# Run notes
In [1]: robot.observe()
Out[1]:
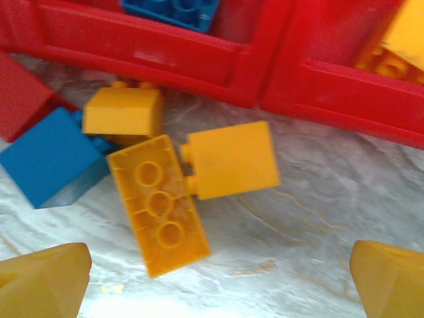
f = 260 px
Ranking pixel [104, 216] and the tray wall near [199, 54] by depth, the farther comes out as pixel [104, 216].
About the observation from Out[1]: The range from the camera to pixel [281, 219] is 6 inches.
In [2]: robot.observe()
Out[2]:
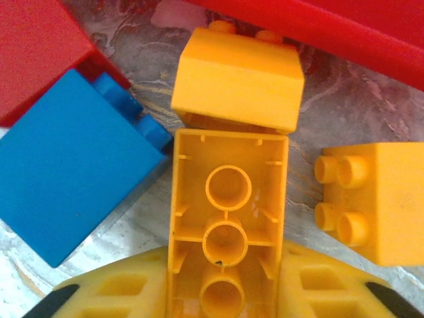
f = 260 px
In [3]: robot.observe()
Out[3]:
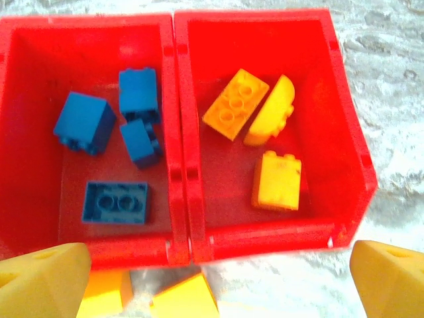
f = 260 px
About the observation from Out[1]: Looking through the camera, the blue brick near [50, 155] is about 5 inches away.
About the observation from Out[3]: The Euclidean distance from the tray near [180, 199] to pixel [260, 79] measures 6 inches.
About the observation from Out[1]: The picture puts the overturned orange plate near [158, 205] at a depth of 5 inches.
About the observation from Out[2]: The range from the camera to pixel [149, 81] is 4 inches.
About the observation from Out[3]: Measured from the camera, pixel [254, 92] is 9 inches away.
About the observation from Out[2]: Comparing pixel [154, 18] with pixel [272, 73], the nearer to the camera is pixel [272, 73].
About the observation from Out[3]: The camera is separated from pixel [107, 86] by 10 inches.
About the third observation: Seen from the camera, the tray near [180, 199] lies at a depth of 6 inches.
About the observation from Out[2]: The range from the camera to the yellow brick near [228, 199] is 3 inches.
